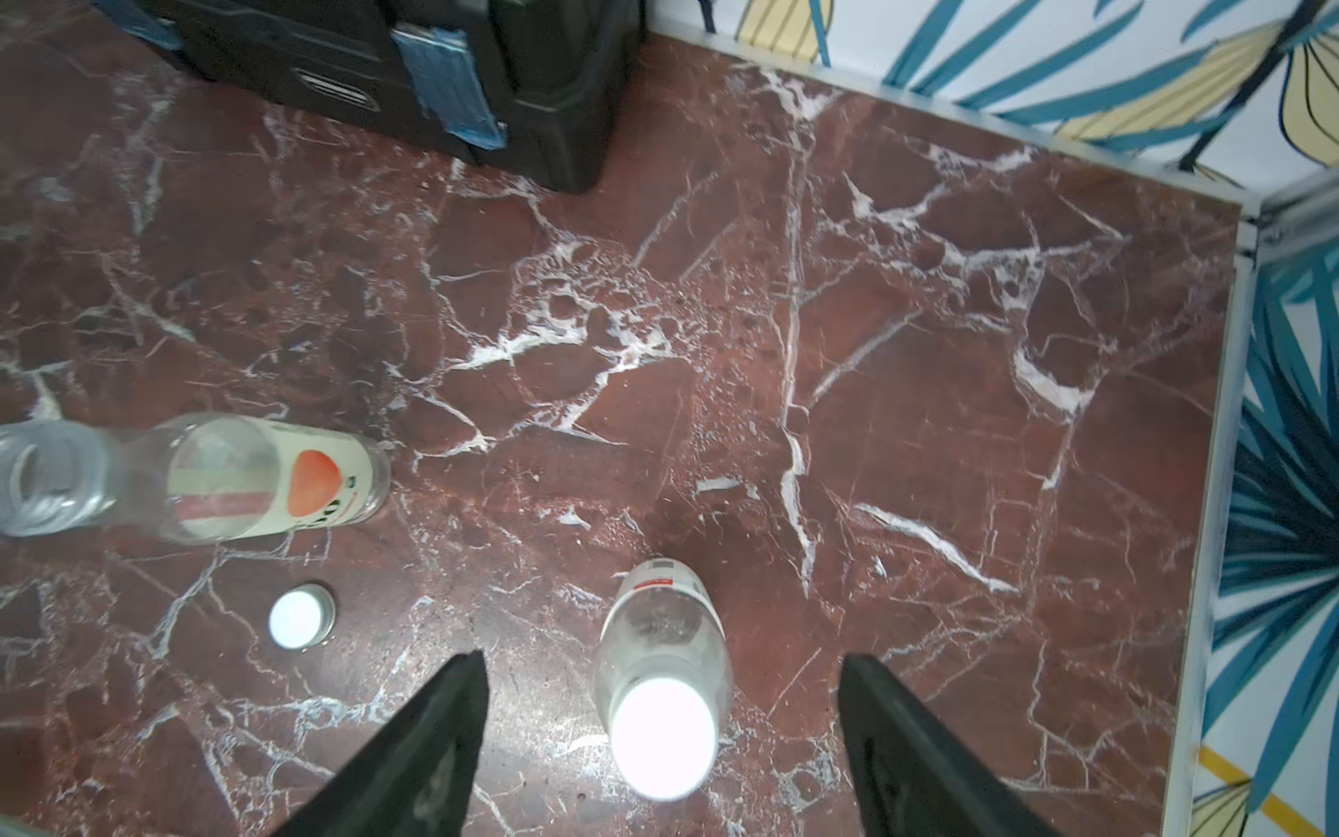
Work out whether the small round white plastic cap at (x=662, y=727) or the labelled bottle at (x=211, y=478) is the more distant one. the labelled bottle
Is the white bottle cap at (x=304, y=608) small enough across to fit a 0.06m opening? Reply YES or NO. YES
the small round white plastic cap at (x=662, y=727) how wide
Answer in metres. 0.037m
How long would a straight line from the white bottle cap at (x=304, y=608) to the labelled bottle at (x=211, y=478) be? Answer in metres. 0.159m
